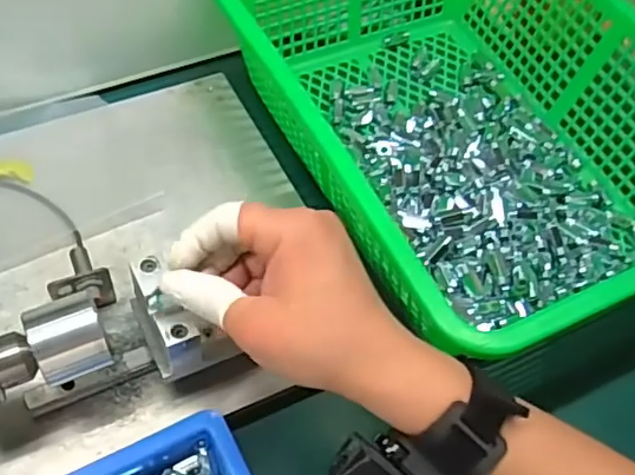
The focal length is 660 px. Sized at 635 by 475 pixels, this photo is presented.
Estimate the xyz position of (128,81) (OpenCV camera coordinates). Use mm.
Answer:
(-172, -139, 609)

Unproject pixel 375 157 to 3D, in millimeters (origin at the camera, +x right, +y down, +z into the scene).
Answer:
(47, -64, 560)

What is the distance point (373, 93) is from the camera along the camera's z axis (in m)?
0.63

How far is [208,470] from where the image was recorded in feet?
1.31

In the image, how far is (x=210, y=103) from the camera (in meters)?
0.58

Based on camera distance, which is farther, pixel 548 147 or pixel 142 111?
pixel 548 147

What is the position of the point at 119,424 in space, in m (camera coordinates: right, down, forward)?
(-0.126, 0.120, 0.406)

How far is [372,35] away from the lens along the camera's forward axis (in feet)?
2.23

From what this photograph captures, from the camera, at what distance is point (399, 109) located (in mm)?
628

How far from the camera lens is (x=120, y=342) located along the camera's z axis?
1.437 feet

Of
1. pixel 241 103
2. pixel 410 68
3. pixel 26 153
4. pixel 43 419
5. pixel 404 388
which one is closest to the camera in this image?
pixel 404 388

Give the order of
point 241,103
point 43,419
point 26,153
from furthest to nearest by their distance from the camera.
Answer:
point 241,103 > point 26,153 > point 43,419

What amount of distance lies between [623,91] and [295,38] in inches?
11.30

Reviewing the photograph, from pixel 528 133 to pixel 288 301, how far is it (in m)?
0.38

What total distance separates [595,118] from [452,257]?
0.22 m

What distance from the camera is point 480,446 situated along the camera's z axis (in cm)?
31.5

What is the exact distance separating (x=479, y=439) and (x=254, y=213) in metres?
0.16

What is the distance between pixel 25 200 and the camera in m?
0.49

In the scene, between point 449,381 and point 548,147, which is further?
point 548,147

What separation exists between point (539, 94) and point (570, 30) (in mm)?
60

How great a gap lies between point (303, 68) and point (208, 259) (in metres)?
0.33

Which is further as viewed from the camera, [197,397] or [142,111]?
[142,111]

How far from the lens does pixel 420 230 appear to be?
1.637 ft
